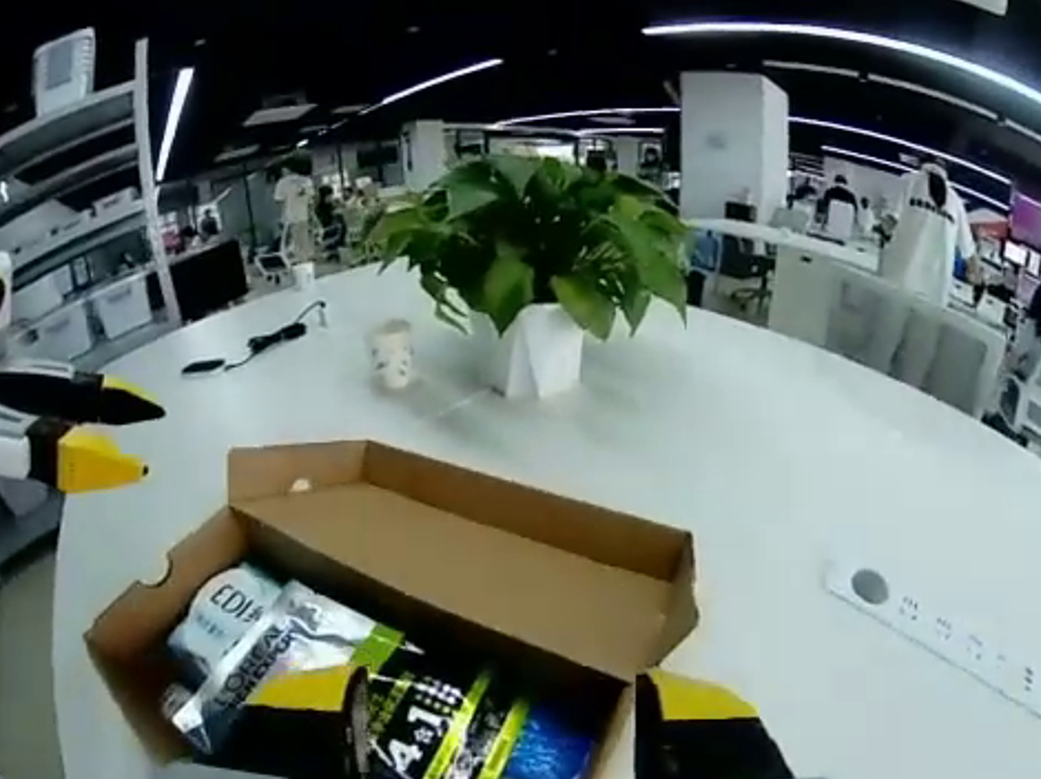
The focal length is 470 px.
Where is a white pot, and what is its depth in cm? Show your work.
Position in the image: (532, 361)
Edges: (485, 361), (580, 343)
Size in pixels = sqrt((580 - 485)^2 + (361 - 343)^2) = 97 px
Real size ≈ 12.3 cm
Depth = focal length * real size / size in pixels = 470 * 12.3 / 97 = 59.6 cm
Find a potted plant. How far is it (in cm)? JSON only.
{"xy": [537, 251], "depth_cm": 46.0}
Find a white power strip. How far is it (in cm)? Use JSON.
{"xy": [867, 583], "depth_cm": 29.6}
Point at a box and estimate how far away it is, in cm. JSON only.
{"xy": [572, 594], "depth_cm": 26.8}
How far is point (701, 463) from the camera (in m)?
0.455
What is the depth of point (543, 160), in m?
0.393
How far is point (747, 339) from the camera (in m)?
0.763
